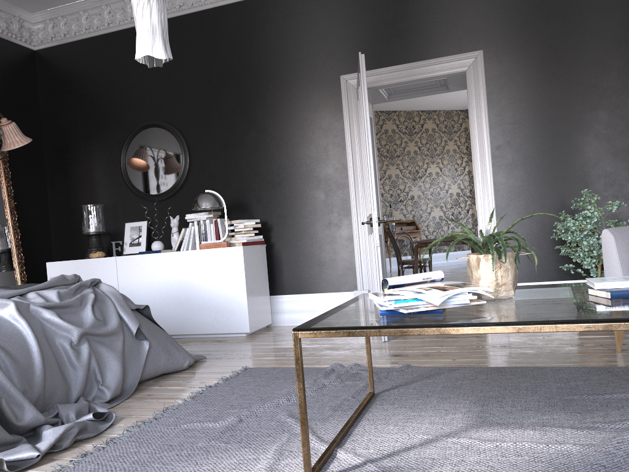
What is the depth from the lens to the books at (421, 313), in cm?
209.3
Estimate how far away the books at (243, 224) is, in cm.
570.8
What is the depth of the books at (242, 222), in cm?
567.2
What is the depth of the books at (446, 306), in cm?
207.7
